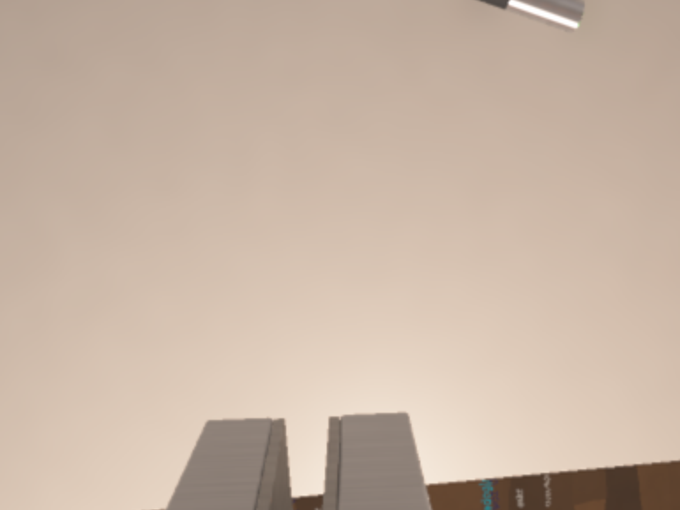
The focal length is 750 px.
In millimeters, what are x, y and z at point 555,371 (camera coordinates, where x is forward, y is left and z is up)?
(387, -113, -61)

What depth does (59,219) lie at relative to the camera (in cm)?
37.4

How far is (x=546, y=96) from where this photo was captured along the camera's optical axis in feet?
1.105

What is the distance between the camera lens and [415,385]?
39.5cm

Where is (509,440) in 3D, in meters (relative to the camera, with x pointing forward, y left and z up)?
(0.403, -0.092, -0.101)

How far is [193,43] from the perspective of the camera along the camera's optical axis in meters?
0.339

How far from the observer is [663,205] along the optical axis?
13.83 inches

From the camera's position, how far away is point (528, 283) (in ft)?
1.214

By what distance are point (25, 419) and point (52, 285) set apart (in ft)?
0.276

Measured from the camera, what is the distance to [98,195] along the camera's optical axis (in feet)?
1.207

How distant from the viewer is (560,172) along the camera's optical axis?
1.145 feet

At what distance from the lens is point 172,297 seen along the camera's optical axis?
1.263 feet

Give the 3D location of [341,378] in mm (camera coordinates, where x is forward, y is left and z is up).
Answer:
(396, -1, -65)
